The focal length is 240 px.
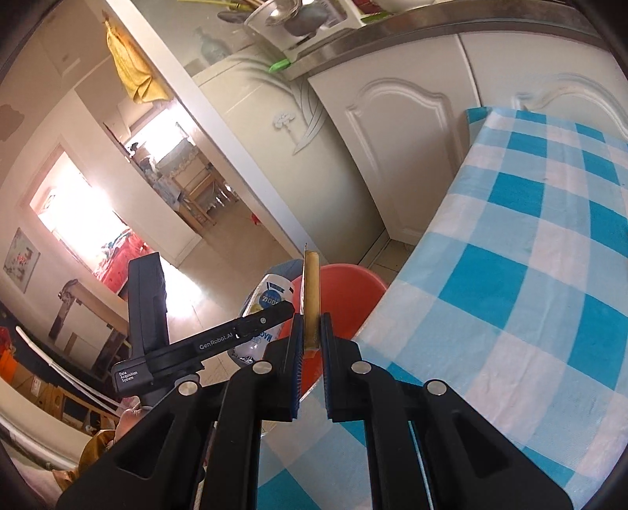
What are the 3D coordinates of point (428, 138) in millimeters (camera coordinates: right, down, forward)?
(241, -261, 432)

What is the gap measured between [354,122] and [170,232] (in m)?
2.299

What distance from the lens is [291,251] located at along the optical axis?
0.862 m

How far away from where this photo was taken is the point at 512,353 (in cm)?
10.4

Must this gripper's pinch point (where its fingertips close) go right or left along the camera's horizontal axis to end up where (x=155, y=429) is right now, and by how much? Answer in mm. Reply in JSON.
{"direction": "left", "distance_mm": 45}

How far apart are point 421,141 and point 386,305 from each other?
44.0cm

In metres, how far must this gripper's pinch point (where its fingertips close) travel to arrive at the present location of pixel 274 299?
0.113

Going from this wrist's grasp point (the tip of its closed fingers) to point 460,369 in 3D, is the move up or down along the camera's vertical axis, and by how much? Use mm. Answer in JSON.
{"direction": "down", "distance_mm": 32}

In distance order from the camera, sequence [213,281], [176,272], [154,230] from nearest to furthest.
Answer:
[213,281] → [154,230] → [176,272]

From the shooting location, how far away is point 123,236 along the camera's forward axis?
3065 millimetres

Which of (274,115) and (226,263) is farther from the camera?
(226,263)

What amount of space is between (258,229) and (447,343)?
1770 millimetres

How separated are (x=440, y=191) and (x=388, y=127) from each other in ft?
0.659

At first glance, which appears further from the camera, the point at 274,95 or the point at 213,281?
the point at 213,281

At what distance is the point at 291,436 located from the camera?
0.466 ft

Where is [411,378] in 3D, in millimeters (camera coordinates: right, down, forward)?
(61, 76, 133)

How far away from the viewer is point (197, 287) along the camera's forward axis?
177.0 cm

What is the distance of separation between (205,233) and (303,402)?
101.80 inches

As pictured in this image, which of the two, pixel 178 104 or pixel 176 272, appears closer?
pixel 178 104

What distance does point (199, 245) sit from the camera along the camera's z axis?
2.309 m

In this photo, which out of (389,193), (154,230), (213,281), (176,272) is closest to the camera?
(389,193)

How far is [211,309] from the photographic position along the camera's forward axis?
4.865 ft

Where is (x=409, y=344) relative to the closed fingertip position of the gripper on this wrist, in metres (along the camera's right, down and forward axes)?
(0.062, 0.021, 0.019)

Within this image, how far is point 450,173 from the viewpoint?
46.2cm

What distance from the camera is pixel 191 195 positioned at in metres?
2.178

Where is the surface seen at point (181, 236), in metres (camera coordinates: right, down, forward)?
(-1.414, -0.245, 2.264)

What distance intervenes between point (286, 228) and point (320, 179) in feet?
0.660
